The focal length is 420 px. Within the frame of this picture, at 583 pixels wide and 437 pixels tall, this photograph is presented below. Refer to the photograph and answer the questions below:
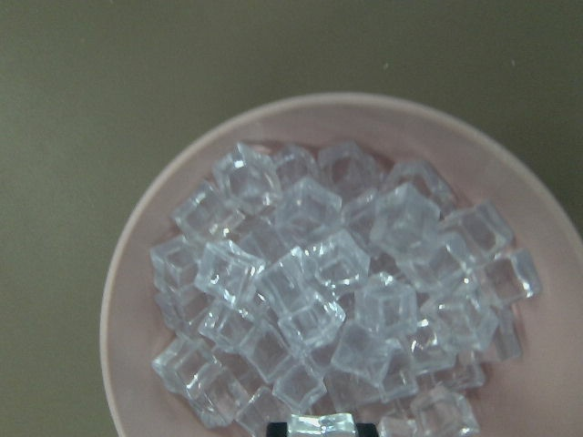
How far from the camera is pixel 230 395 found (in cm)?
23.0

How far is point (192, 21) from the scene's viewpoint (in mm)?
275

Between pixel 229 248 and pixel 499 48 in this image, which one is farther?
pixel 499 48

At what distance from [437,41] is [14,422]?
392 mm

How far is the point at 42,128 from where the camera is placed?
29.9cm

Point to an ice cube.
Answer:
(321, 424)

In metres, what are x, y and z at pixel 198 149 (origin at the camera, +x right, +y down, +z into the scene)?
(-0.045, -0.034, 0.201)

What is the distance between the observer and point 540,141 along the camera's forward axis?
240mm

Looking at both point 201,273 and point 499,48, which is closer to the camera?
point 201,273

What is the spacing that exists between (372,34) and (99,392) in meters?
0.299

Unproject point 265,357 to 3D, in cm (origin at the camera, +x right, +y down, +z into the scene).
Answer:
(-1.4, 7.2, 22.4)

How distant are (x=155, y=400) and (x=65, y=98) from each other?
21.3 centimetres

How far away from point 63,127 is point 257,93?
0.141 m

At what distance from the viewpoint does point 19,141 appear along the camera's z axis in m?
0.302

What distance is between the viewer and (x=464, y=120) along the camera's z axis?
24.7 centimetres

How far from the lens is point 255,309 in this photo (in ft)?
0.724

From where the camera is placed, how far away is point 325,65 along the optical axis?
260mm

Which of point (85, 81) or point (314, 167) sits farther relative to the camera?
point (85, 81)
